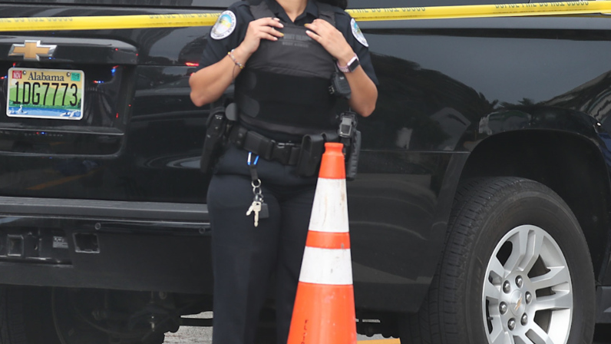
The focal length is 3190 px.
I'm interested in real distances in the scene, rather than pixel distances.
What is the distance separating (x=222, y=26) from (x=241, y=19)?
0.13 meters

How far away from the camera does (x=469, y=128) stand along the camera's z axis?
10.1 m

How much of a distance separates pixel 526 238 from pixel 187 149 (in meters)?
1.59

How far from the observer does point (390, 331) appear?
10.8 metres

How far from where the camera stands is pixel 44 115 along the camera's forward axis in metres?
9.91

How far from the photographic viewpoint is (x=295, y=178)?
9.42 m

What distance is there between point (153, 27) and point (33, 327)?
2.67 metres

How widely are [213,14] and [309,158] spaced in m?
0.60

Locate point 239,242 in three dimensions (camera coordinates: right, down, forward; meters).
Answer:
(-0.19, 0.21, 9.35)

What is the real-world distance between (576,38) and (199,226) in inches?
72.7

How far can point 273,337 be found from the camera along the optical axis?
10.7m

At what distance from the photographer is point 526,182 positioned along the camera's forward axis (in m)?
10.8

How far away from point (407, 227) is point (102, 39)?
1.11 m

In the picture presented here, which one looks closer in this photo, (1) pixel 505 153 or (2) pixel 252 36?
(2) pixel 252 36

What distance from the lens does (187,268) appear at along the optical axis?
9642mm

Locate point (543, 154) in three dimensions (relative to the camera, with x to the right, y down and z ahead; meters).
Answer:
(0.83, -0.06, 11.11)

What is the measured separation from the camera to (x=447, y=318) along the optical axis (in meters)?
10.2

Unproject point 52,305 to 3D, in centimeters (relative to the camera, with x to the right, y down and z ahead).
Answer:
(-95, 51, 1200)

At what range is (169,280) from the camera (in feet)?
31.7
